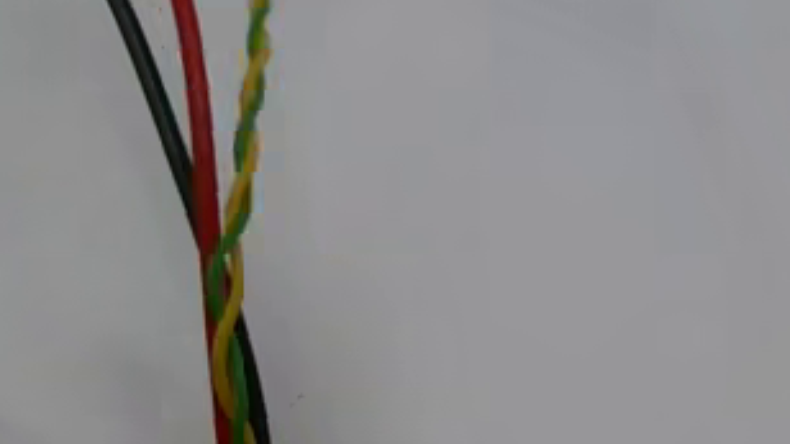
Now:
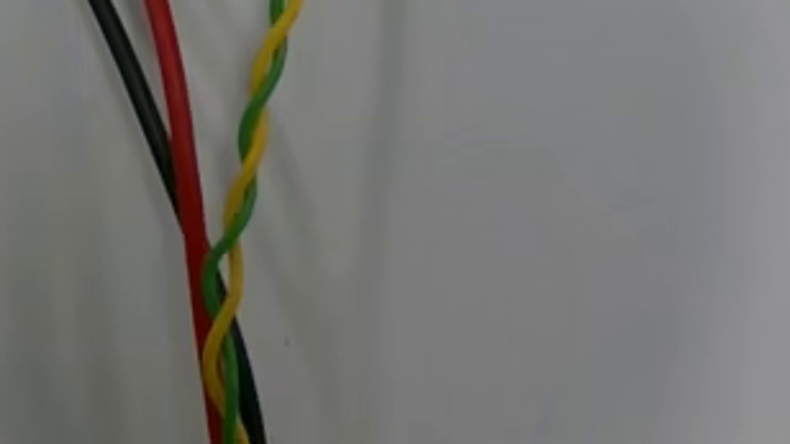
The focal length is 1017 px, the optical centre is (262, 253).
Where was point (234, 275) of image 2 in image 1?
moved
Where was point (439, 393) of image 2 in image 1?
[177, 258]
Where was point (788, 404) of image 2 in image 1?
[372, 196]
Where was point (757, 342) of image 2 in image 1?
[337, 167]
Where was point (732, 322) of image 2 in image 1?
[317, 160]
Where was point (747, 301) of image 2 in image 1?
[320, 145]
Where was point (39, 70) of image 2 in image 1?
out of view
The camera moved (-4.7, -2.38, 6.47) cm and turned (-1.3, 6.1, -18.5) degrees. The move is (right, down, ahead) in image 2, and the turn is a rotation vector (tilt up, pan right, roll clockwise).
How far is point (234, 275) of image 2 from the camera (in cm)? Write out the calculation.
Match in image 1: it moved, so can't triangulate
Depth by eye: about 9.6 cm
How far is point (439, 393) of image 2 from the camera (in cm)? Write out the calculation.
Match in image 1: (177, 258)
Lens distortion: small
Corrected for the turn = (177, 258) rotated by (1.3, -6.1, 18.5) degrees = (75, 190)
Disparity in x = 75 - 439 = -364 px
Pixels from centre = 75 - 262 = -187 px
Depth = (focal length * move right - pixels from centre * move ahead) / disparity = (1017 * (-4.7) - (-187) * 6.47) / (-364) = (-4779.9 - (-1209.89)) / (-364) = -3570.01 / (-364) = 9.8 cm
